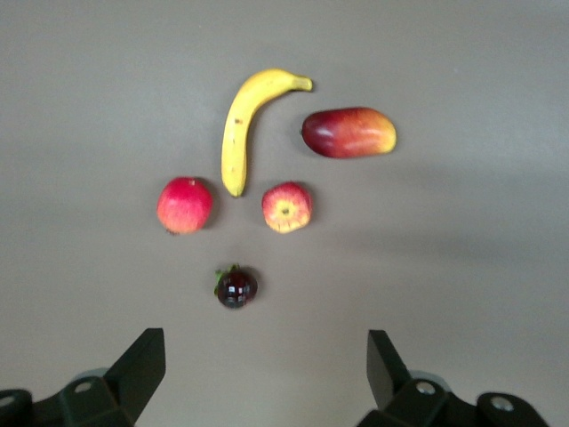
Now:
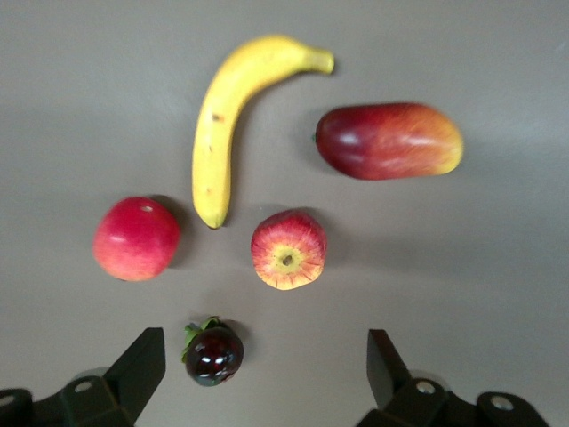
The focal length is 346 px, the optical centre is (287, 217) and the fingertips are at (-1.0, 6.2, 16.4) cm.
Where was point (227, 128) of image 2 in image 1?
[244, 128]
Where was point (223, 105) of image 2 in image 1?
[242, 113]
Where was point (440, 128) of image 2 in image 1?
[379, 122]
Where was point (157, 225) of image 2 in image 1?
[198, 194]
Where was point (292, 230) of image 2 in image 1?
[288, 190]
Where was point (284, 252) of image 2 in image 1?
[283, 205]
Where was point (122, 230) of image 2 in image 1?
[176, 196]
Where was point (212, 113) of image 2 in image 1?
[235, 118]
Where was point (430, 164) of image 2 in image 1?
[375, 146]
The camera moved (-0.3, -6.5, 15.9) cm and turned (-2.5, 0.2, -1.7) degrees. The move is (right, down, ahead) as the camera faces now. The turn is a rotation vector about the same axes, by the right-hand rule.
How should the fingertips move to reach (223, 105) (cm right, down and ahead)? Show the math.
Match in image 1: (242, 113)
Lens distortion: small
Without the rotation = (242, 113) rotated by (2.5, -0.2, 1.7) degrees = (243, 95)
Parallax in x = 243 - 223 = 20 px
Pixels from centre = 243 - 287 = -44 px
Depth = (focal length * move right - pixels from centre * move ahead) / parallax = (346 * (-0.3) - (-44) * 15.9) / 20 = (-103.8 - (-699.6)) / 20 = 595.8 / 20 = 29.8 cm
Right of the camera = (x - centre x) * depth / focal length = (223 - 287) * 29.8 / 346 = -5.5 cm
Down from the camera = (y - centre y) * depth / focal length = (105 - 217) * 29.8 / 346 = -9.6 cm
Offset = (right, down, depth) - fingertips = (-5.5, -9.6, 29.8) - (-1.0, 6.2, 16.4) = (-4.5, -15.8, 13.4) cm
If I closed now, would that point be between the fingertips? no
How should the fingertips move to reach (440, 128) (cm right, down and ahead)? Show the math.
Match in image 1: (379, 122)
Lens distortion: small
Without the rotation = (379, 122) rotated by (2.5, -0.2, 1.7) degrees = (382, 108)
Parallax in x = 382 - 440 = -58 px
Pixels from centre = 382 - 287 = 95 px
Depth = (focal length * move right - pixels from centre * move ahead) / parallax = (346 * (-0.3) - 95 * 15.9) / (-58) = (-103.8 - 1510.5) / (-58) = -1614.3 / (-58) = 27.8 cm
Right of the camera = (x - centre x) * depth / focal length = (440 - 287) * 27.8 / 346 = 12.3 cm
Down from the camera = (y - centre y) * depth / focal length = (128 - 217) * 27.8 / 346 = -7.2 cm
Offset = (right, down, depth) - fingertips = (12.3, -7.2, 27.8) - (-1.0, 6.2, 16.4) = (13.3, -13.4, 11.4) cm
If I closed now, would that point be between the fingertips? no
